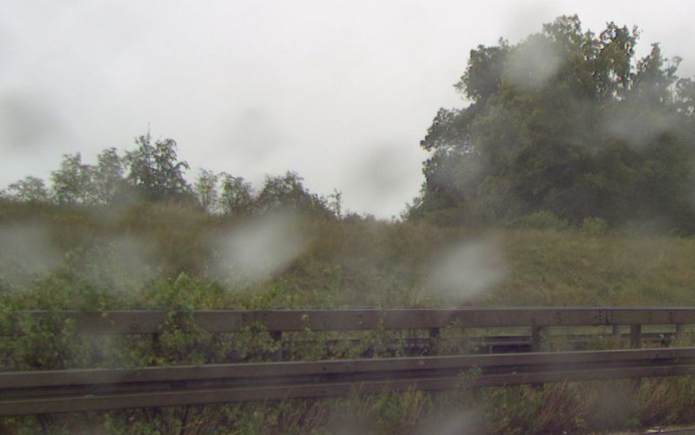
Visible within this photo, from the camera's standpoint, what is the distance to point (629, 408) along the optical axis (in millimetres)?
8592

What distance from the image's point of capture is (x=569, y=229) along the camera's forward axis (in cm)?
4970

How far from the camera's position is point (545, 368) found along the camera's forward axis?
8.17m

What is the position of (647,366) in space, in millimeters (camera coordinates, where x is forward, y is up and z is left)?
(8773, -1562, -3305)

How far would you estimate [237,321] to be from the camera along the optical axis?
7.02 m

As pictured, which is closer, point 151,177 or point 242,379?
point 242,379

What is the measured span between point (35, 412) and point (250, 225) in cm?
3271

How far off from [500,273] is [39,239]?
67.3ft

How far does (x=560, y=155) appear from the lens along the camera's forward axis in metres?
62.2

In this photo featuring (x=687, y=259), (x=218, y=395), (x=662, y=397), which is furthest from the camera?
(x=687, y=259)

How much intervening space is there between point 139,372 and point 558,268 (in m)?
37.8

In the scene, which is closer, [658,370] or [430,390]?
[430,390]

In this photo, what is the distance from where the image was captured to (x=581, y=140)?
69.7m

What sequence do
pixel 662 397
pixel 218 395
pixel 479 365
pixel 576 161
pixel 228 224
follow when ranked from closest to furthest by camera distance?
pixel 218 395 → pixel 479 365 → pixel 662 397 → pixel 228 224 → pixel 576 161

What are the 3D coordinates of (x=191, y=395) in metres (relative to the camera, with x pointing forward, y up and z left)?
(6.58, -1.35, 1.22)

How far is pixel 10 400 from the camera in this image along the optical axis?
6038 millimetres

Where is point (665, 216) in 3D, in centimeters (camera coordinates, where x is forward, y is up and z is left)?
(6781, 12, -2682)

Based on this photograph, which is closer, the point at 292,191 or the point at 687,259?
the point at 687,259

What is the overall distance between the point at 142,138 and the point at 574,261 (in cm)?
3712

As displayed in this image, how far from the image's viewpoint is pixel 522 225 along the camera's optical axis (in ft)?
160

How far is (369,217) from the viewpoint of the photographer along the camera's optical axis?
44.0 meters

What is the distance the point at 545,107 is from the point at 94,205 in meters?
37.1

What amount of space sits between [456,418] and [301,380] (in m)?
1.63
